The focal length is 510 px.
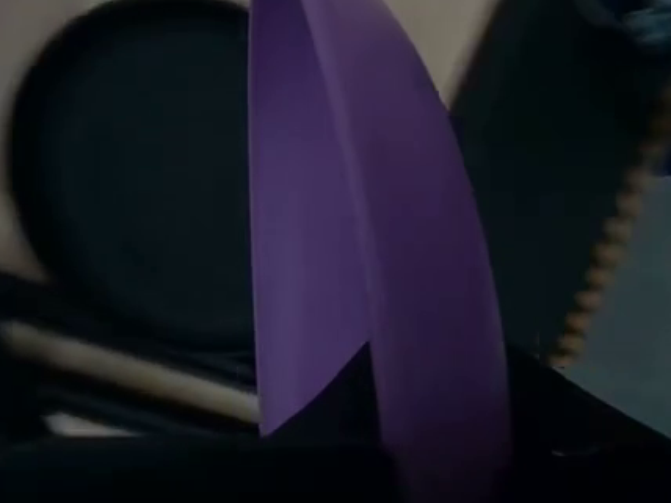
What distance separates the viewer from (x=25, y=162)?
30.0cm

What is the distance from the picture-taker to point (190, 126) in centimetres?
29.6

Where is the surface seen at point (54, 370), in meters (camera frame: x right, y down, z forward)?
(-0.181, 0.077, 0.348)

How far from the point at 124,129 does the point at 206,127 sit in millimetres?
45

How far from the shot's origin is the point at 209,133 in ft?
0.98

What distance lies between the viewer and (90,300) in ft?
1.06

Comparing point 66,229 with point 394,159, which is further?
point 66,229

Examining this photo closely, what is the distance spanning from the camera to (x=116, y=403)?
1.138ft

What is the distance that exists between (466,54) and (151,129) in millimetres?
183

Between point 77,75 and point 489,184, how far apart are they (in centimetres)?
23.9

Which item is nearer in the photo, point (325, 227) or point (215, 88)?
point (325, 227)

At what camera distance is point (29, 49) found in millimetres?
286

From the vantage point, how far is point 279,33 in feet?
0.54

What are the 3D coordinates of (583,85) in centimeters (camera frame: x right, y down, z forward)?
(14.9, -10.0, 28.8)

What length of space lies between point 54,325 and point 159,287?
0.07m

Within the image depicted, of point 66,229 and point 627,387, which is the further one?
point 627,387

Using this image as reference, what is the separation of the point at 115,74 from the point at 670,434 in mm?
1753

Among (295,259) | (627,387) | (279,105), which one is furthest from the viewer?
(627,387)

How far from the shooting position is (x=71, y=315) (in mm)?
325

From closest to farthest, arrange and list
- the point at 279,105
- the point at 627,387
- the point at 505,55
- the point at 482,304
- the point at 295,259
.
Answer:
the point at 482,304 < the point at 279,105 < the point at 295,259 < the point at 505,55 < the point at 627,387

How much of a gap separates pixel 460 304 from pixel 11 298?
331 millimetres

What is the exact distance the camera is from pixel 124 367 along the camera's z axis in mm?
345

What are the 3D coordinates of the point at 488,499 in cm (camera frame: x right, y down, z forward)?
(1.8, 2.9, 5.7)
